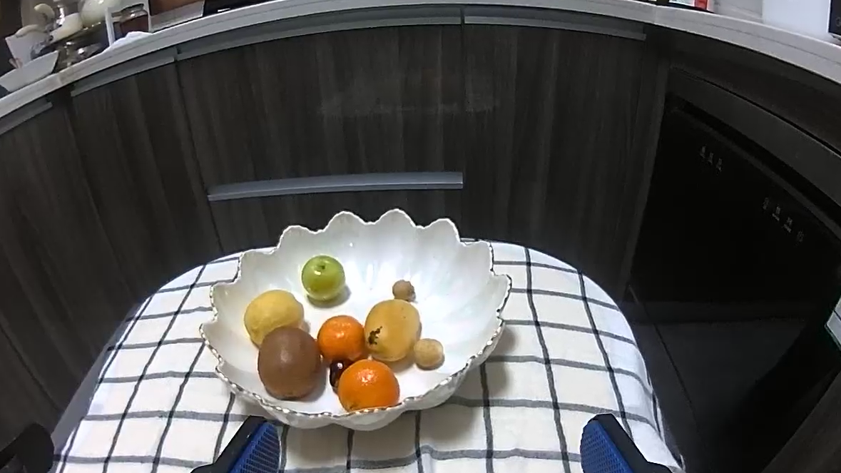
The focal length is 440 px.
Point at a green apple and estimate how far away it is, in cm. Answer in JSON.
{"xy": [324, 279], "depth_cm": 45.4}
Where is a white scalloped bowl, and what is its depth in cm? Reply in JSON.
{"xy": [459, 301], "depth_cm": 44.8}
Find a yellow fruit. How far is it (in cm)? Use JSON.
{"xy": [273, 311], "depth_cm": 39.3}
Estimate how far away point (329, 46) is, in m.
0.72
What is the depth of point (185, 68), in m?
0.73
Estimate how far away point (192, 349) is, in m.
0.43
